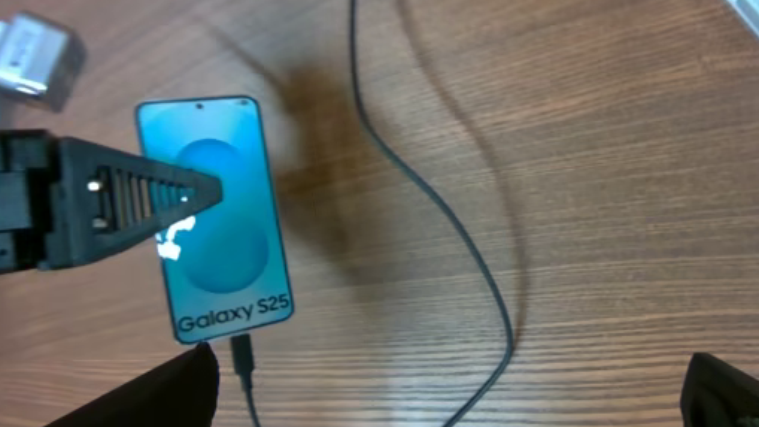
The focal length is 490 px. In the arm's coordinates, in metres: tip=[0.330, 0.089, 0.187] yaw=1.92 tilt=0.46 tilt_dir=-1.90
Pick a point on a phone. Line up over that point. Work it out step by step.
Phone: at (221, 253)
Where the gripper would land: (576, 212)
Offset right in the picture ≈ -0.194 m
Offset up in the picture ≈ -0.026 m
Picture right, in the arm's axes = (cos(yaw), sin(yaw)) = (cos(1.92), sin(1.92)) = (-0.342, 0.940)
Picture up, in the arm's axes = (-sin(yaw), cos(yaw)) = (-0.940, -0.342)
Move = offset right * picture right + offset up * picture up = -0.194 * (-0.342, 0.940) + (-0.026) * (-0.940, -0.342) = (0.091, -0.173) m
Goal = tip + move = (0.330, 0.089) + (0.091, -0.173) = (0.421, -0.084) m
Distance to move = sqrt(0.091^2 + (-0.173)^2) = 0.195 m
Lined up before moving (within 0.02 m)? 0.195 >= 0.02, so no
